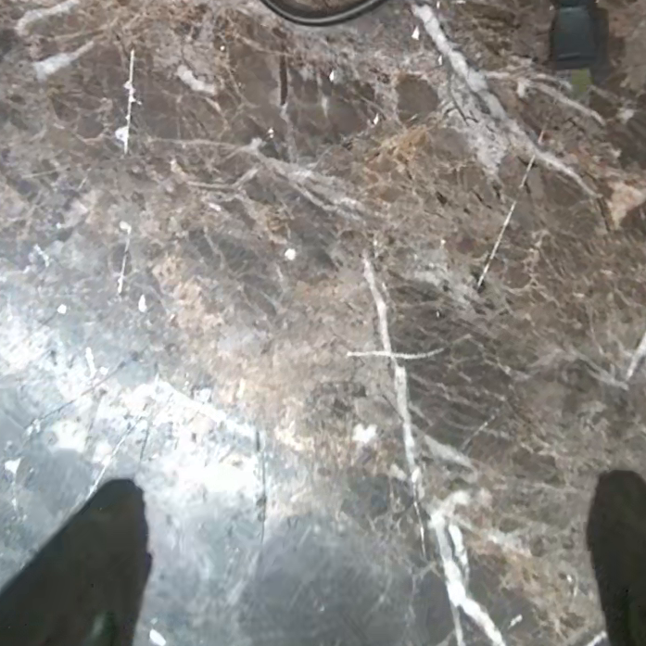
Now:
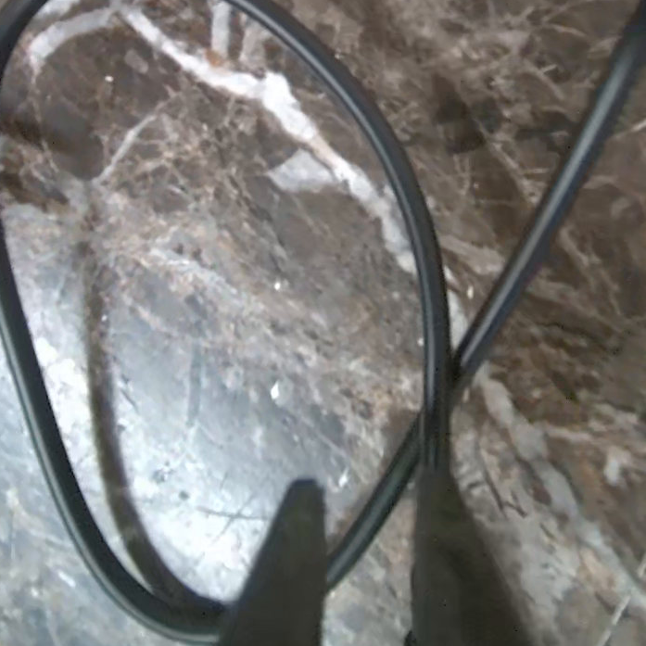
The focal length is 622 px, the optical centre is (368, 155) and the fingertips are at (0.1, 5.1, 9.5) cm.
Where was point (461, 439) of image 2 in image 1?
[440, 85]
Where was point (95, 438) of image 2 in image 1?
[227, 119]
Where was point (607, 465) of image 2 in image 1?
[518, 88]
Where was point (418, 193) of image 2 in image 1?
out of view
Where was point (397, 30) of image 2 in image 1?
out of view
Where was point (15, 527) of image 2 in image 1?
[177, 182]
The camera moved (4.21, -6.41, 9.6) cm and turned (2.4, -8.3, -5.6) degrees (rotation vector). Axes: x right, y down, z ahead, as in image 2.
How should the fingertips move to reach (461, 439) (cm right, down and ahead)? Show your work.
Same point in image 1: (440, 85)
Lens distortion: small, but non-square pixels can throw off triangulation
Depth by eye ≈ 12.7 cm
Right of the camera ≈ 1.9 cm
Down from the camera ≈ 5.4 cm
Offset = (right, down, depth) - fingertips = (1.9, 5.4, 12.7) - (0.1, 5.1, 9.5) = (1.8, 0.3, 3.2) cm
Between the fingers? no
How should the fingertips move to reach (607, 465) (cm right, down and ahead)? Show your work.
Same point in image 1: (518, 88)
Lens distortion: small, but non-square pixels can throw off triangulation
Depth by eye ≈ 12.4 cm
Right of the camera ≈ 4.8 cm
Down from the camera ≈ 5.8 cm
Offset = (right, down, depth) - fingertips = (4.8, 5.8, 12.4) - (0.1, 5.1, 9.5) = (4.7, 0.7, 2.9) cm
Between the fingers? no
